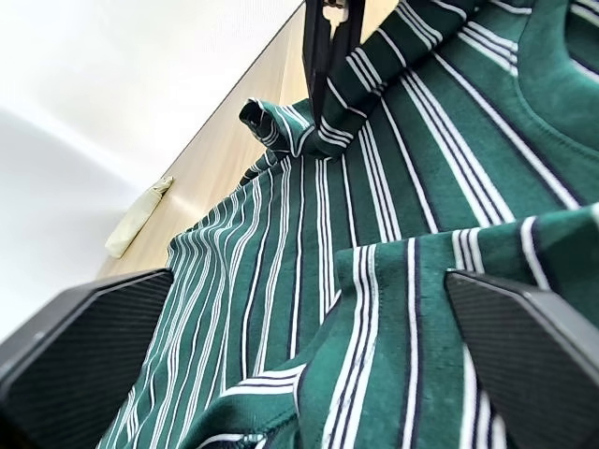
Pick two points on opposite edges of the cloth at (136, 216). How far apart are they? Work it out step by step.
Real span ≈ 22.5 cm
Endpoints: (109, 254), (165, 177)
Span in the image = √((165 - 109)² + (254 - 177)²) = 95 px
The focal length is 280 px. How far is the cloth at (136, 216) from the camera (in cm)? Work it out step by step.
Distance from the camera = focal length × real span / span in the image = 280 × 22.5 / 95 = 66.3 cm
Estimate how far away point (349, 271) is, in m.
0.115
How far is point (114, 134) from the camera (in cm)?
77.2
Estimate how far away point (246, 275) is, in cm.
21.6
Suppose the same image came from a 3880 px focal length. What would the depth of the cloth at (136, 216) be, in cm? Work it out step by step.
Distance from the camera = focal length × real span / span in the image = 3880 × 22.5 / 95 = 918.9 cm
